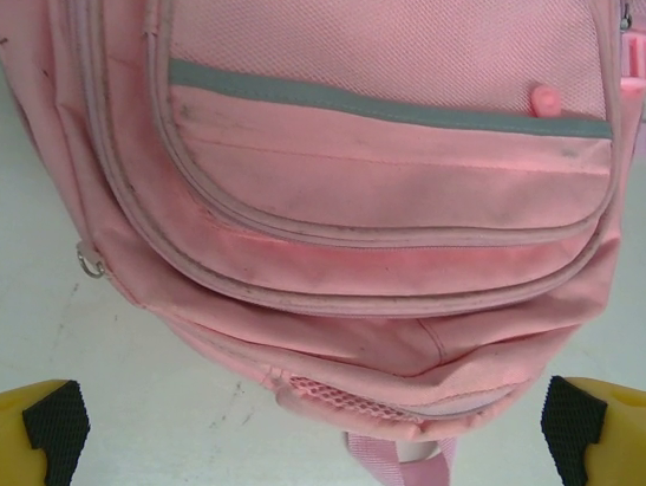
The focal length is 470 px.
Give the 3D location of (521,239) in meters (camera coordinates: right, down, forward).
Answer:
(0.085, -0.002, 0.203)

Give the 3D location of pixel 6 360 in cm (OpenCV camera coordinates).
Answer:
(-13.4, 5.0, 19.2)

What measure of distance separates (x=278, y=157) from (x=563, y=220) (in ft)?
0.438

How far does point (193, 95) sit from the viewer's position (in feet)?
0.519

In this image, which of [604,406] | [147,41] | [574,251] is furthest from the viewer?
[574,251]

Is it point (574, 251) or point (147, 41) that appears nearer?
point (147, 41)

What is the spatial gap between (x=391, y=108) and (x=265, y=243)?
0.076 m

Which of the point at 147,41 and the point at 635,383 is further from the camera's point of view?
the point at 635,383

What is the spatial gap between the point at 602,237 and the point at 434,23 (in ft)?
0.434

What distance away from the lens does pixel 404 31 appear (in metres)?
0.196

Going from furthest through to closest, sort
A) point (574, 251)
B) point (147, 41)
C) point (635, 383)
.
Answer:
1. point (635, 383)
2. point (574, 251)
3. point (147, 41)

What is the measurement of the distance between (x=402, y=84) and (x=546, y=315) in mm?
119

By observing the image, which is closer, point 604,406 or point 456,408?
point 604,406

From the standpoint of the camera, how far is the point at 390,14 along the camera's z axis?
7.63 inches

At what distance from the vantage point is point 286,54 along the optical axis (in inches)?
6.82

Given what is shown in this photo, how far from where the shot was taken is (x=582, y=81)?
0.233 meters

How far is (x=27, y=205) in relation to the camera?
0.645 feet

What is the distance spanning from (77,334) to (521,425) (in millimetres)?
257

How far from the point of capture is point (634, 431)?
7.1cm

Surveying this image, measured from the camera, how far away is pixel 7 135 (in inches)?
7.66

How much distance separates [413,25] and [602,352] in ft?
0.835

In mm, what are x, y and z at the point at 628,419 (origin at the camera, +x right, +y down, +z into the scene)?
(47, 27, 74)

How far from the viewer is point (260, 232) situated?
0.165 metres
